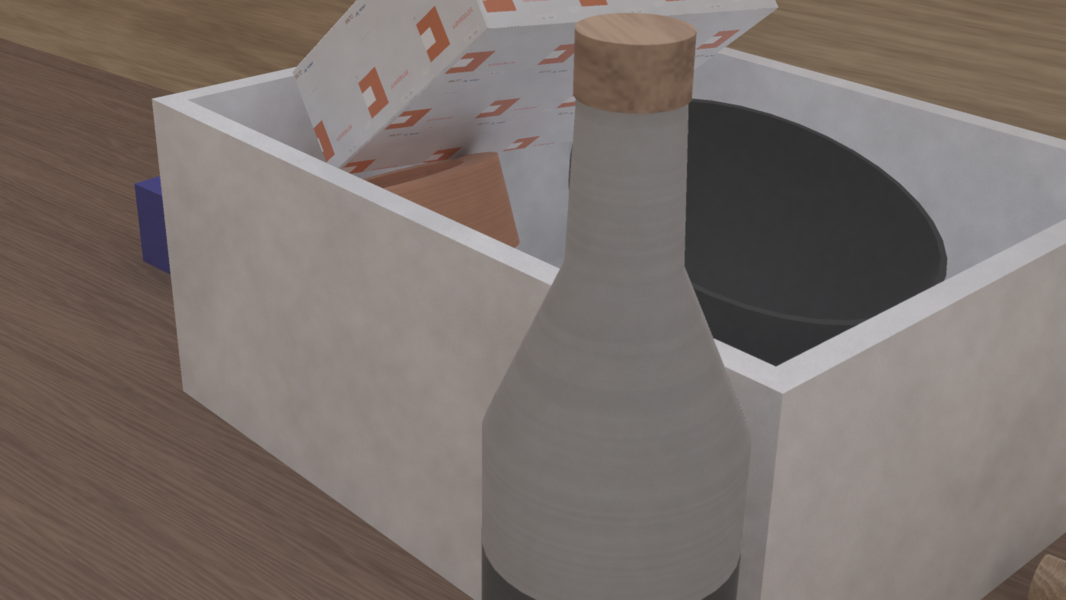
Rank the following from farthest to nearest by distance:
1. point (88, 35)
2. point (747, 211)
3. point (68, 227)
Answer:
1. point (88, 35)
2. point (68, 227)
3. point (747, 211)

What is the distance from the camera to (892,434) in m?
0.510

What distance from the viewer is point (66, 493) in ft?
2.259

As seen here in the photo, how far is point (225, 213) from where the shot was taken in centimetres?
68.5

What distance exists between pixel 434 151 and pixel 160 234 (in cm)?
26.0

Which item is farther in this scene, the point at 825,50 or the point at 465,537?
the point at 825,50

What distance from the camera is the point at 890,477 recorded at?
1.707ft

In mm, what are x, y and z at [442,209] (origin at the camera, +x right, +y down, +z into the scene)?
(-44, -44, 682)

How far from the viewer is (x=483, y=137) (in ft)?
2.451

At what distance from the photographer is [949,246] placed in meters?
0.723

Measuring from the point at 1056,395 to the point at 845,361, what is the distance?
187mm

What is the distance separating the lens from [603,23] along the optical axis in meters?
0.348

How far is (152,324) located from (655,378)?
56.0 cm

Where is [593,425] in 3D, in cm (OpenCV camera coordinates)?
(1.6, 3.2, 36.0)

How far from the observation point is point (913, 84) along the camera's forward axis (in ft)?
2.891

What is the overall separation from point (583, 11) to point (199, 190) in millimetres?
214

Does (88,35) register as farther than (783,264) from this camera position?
Yes

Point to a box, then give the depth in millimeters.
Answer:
[468, 73], 643 millimeters
